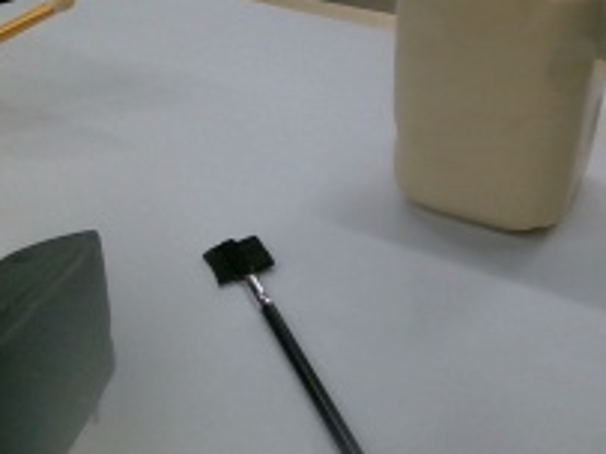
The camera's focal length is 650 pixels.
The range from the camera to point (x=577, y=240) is 282 mm.
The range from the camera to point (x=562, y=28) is 227 mm.
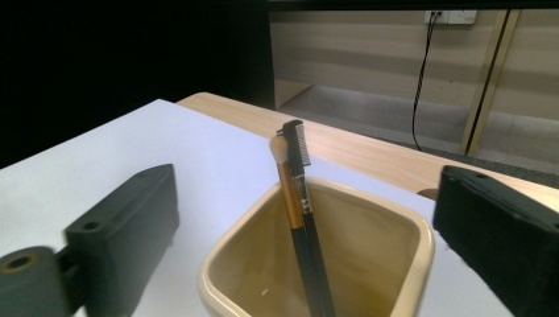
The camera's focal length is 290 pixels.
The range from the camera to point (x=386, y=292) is 157 mm.
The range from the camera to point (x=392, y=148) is 389 mm.
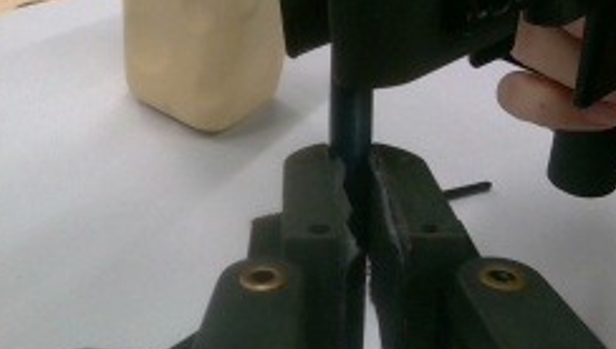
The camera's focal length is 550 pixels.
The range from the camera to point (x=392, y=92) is 427 mm.
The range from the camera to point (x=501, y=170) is 374 mm.
